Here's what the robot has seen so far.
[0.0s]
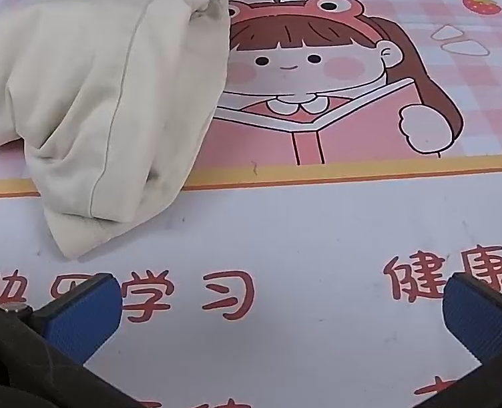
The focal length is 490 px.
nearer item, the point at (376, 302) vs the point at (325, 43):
The point at (376, 302).
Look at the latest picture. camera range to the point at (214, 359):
19.9 cm.
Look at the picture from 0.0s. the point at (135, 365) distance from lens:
19.8 cm.
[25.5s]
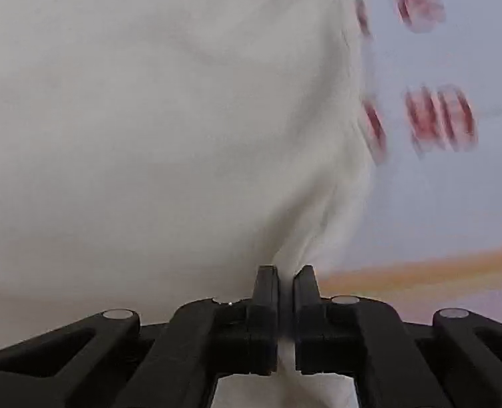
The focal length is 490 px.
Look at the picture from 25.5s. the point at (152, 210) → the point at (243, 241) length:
4.5 cm.
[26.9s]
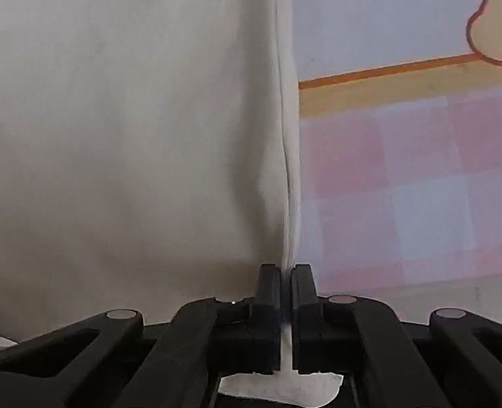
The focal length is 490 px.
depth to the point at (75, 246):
17.5 cm.
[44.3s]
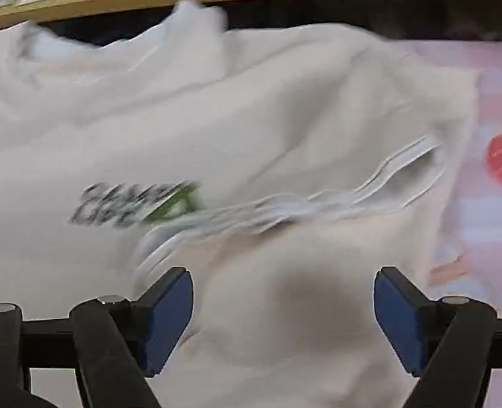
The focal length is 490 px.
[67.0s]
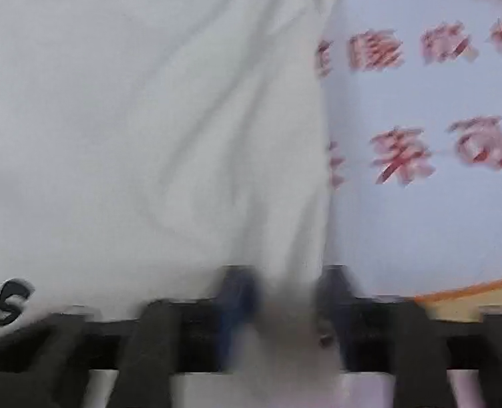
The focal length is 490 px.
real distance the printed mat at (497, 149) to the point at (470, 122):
1.8 cm.
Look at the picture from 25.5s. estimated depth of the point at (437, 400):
6.1 cm.
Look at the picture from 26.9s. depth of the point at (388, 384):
6.4 cm.
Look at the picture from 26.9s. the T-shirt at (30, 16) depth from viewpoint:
19.4 cm.
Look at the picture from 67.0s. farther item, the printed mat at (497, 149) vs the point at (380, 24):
The point at (380, 24).
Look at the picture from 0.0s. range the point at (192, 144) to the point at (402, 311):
12.6 cm.
